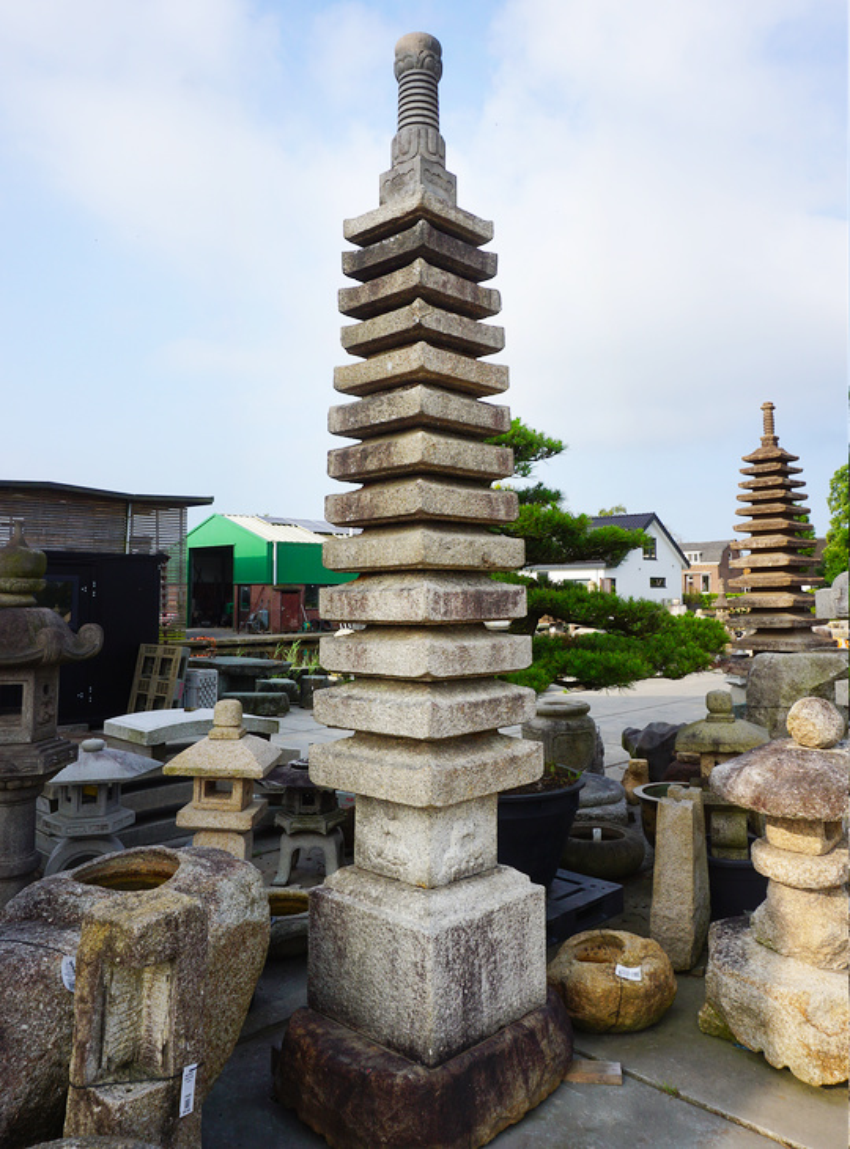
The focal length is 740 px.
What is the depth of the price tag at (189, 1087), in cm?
228.3
